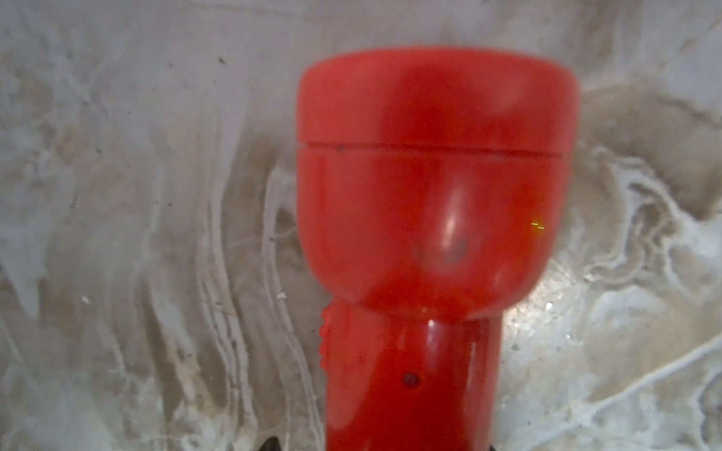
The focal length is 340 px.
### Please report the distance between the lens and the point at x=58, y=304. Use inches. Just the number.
4.1

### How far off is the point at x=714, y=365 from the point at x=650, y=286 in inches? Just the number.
1.1

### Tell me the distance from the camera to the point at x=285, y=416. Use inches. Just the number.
3.9

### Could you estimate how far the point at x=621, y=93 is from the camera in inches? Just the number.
3.0

